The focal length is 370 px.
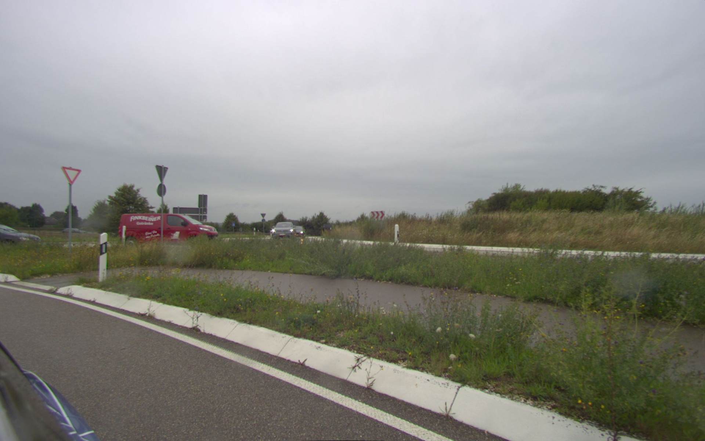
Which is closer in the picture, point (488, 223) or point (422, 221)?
point (488, 223)

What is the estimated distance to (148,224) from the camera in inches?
760

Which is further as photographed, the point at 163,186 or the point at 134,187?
the point at 134,187

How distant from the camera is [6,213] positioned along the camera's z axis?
227 ft

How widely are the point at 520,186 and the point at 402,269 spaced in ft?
130

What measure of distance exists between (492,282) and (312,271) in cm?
436

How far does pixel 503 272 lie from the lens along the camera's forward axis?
6694 mm

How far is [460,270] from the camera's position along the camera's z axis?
7.19 m

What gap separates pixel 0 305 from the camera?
678 cm

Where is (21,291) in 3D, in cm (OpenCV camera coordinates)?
(-728, 158, 820)

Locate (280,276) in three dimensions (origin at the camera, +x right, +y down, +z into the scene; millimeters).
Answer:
(-1775, 1489, 9769)

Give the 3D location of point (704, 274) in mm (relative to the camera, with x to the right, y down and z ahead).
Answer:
(4953, 745, 5072)

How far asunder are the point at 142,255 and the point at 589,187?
1430 inches

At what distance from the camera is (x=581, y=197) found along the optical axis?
31298mm

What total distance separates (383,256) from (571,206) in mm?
28635

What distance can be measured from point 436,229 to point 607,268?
56.9 ft

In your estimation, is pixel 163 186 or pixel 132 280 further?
pixel 163 186

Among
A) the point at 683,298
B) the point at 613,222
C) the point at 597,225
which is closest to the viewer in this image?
the point at 683,298

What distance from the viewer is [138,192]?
38935 millimetres

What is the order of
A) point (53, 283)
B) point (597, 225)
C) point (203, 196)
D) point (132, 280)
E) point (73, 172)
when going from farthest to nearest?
point (203, 196)
point (597, 225)
point (73, 172)
point (53, 283)
point (132, 280)

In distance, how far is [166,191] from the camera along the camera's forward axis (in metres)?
16.8

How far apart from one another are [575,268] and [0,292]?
464 inches

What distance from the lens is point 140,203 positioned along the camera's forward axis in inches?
1514
